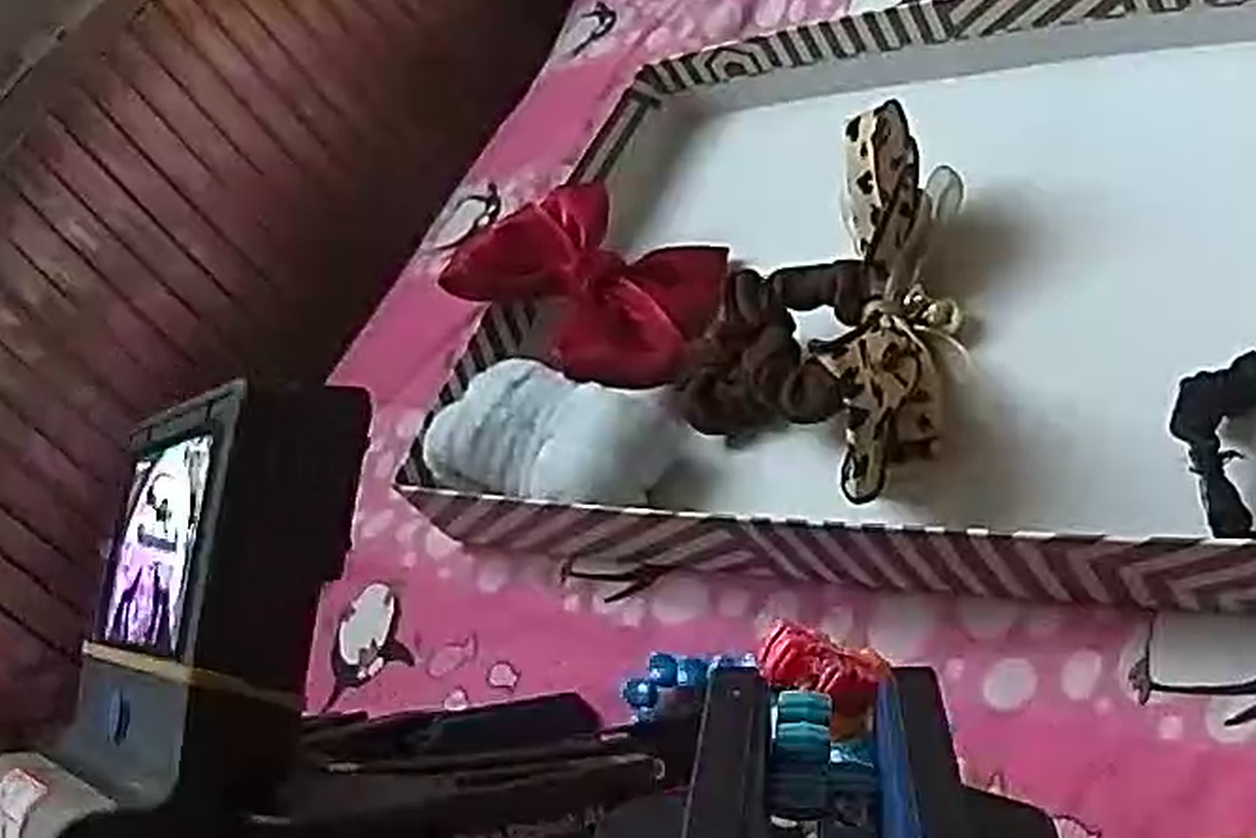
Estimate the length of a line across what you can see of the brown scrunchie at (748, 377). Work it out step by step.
Actual span ~ 5.6 cm
Opposite edges: (746, 435), (795, 267)
Span in the image = sqrt((795 - 746)**2 + (435 - 267)**2) = 175 px
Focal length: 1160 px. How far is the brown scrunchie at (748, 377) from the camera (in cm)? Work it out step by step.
Distance = focal length * actual span / span in the image = 1160 * 5.6 / 175 = 37.1 cm
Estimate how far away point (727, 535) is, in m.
0.312
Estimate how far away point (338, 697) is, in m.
0.388
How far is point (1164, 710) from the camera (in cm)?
25.4
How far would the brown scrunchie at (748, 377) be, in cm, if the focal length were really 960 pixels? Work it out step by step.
Distance = focal length * actual span / span in the image = 960 * 5.6 / 175 = 30.7 cm
